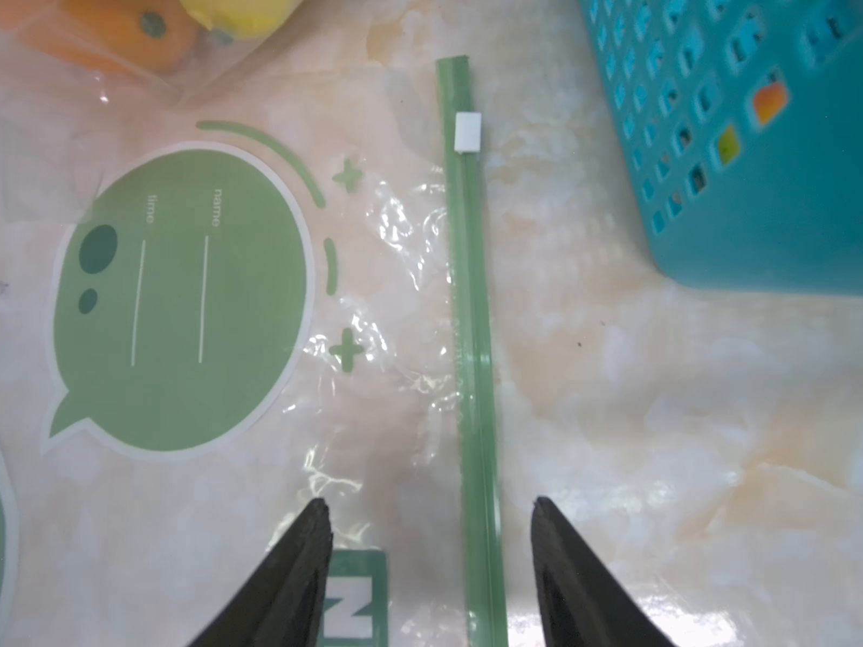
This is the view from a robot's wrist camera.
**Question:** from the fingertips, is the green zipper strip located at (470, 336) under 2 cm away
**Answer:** Nope.

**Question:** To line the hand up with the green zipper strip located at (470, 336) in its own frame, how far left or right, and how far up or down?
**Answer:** Right: 13 mm, then up: 25 mm.

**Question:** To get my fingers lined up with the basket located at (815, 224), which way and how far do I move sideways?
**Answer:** Right: 62 mm.

